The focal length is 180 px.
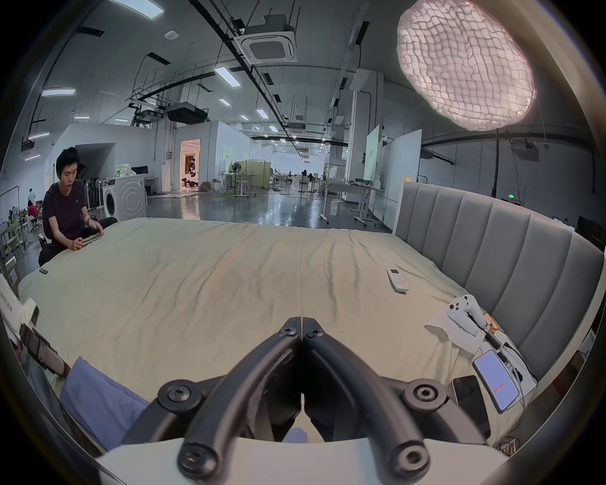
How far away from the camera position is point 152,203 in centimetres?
417.2

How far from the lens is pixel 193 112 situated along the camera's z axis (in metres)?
4.600

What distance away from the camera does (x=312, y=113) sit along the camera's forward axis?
20.704 feet

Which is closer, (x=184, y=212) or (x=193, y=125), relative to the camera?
(x=184, y=212)

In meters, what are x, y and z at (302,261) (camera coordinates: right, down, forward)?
(-0.004, 0.066, 0.639)

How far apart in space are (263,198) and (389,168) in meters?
3.609

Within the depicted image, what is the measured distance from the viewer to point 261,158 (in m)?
6.502

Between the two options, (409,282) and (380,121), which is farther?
(380,121)

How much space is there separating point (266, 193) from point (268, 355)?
21.531 ft

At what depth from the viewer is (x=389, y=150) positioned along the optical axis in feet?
10.228

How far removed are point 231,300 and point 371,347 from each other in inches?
13.36

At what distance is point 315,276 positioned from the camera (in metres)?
0.552

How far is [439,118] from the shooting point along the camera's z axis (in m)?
4.754

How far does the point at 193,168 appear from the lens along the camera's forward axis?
6004 millimetres

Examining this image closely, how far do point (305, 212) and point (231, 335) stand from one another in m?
3.804

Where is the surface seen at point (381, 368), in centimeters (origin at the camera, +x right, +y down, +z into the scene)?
(14.5, 23.1, 25.7)

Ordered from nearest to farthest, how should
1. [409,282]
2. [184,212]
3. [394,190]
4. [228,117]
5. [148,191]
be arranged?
[409,282] < [394,190] < [184,212] < [148,191] < [228,117]

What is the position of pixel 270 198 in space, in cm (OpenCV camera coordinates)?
(-98.7, -134.8, 533.4)

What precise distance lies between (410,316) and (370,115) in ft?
21.087

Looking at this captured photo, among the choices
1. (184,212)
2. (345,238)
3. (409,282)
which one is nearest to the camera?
(409,282)

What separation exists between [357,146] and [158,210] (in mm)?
5991

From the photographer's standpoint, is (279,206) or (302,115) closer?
(279,206)

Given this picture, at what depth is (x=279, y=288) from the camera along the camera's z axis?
0.476 meters
